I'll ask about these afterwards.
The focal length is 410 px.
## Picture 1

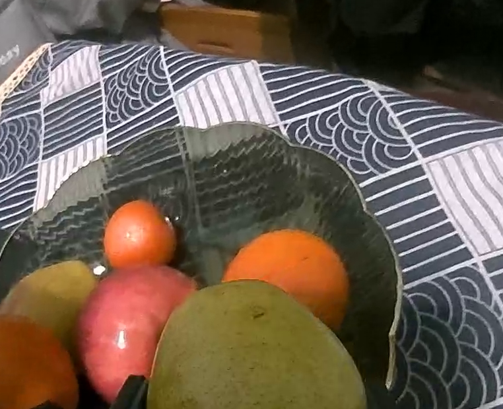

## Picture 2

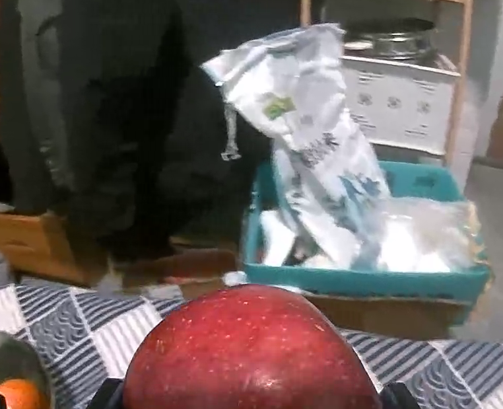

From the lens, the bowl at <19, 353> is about 38.8 centimetres away.
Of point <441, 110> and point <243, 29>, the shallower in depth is point <243, 29>.
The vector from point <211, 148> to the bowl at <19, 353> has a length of 41.2 centimetres.
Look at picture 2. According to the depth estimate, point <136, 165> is 64.5 centimetres from the camera.
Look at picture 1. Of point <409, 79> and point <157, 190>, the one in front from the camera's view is point <157, 190>.
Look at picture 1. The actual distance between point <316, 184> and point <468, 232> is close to 8.8 centimetres.
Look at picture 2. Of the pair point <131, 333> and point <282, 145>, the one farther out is point <282, 145>.
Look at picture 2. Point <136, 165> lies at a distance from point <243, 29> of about 27.3 centimetres.
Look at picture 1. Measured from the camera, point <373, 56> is 68.9 centimetres away.
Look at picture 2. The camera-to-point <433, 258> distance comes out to 53.3 centimetres.
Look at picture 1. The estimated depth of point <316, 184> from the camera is 22.2 centimetres.
